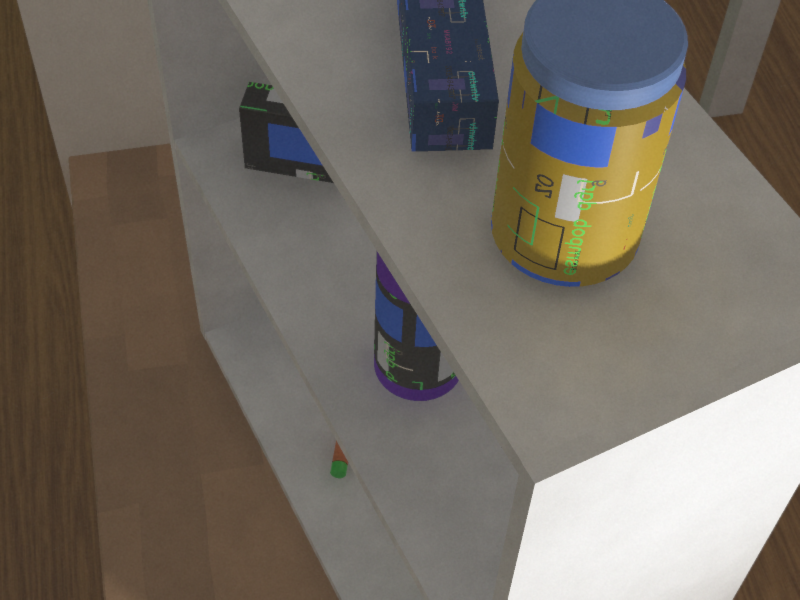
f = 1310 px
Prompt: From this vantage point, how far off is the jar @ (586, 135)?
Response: Roughly 0.55m.

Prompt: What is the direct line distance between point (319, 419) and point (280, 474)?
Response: Roughly 0.07m.

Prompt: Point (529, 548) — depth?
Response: Roughly 0.64m.

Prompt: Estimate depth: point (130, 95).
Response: Roughly 1.38m.

